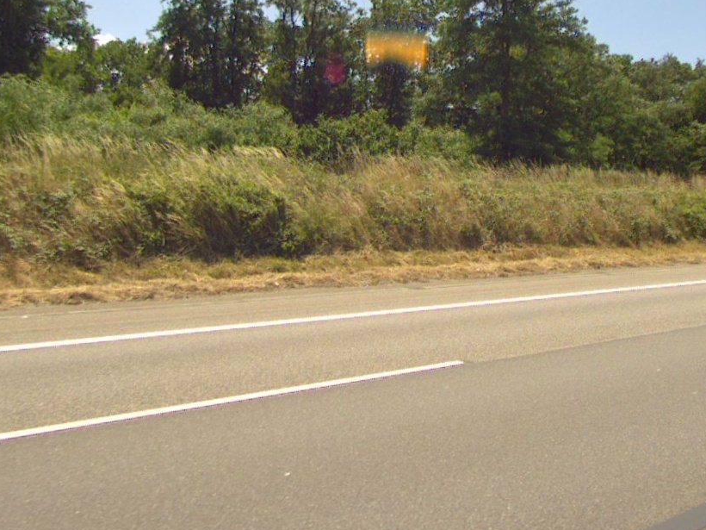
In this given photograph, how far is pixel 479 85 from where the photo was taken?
125 feet

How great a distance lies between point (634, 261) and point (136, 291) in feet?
53.3

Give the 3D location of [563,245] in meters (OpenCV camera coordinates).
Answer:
(6.18, -0.57, 25.36)

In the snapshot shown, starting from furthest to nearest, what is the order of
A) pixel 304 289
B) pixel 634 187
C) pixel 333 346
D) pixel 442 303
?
pixel 634 187 > pixel 304 289 > pixel 442 303 > pixel 333 346

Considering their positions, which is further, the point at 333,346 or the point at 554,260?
the point at 554,260

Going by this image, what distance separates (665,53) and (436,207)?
55196 mm

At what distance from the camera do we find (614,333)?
35.2 ft

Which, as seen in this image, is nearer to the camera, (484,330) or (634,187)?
(484,330)

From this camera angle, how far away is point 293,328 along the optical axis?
1119cm

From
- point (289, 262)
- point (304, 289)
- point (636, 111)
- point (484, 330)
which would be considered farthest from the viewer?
point (636, 111)

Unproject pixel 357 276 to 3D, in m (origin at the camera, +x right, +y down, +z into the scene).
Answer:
(0.10, 0.23, 18.56)

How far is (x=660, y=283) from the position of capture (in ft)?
61.8

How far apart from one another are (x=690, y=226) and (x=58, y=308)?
25.2 m

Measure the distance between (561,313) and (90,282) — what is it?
26.7 ft

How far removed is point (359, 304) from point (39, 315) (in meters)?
5.00

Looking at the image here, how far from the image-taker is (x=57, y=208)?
53.5 ft

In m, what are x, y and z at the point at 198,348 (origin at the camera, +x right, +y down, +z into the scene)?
(-1.69, 0.87, 9.37)

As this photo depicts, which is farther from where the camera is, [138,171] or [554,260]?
[554,260]

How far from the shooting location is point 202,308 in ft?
44.0

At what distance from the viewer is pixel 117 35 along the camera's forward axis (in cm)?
7704

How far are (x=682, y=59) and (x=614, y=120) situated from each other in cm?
2520

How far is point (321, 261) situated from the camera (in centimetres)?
1908

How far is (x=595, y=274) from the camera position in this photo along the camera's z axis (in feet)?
70.9
